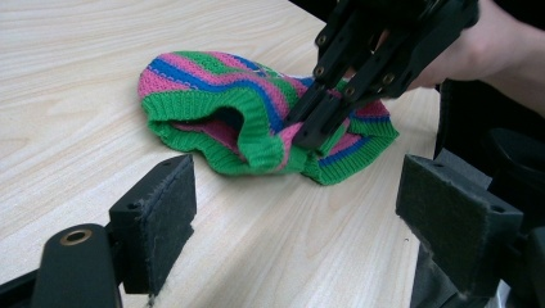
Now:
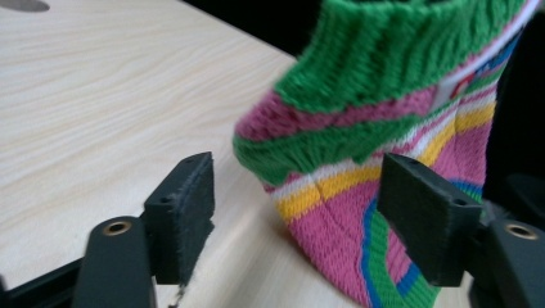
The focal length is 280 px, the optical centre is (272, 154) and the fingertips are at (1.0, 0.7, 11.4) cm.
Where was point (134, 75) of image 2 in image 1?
[155, 6]
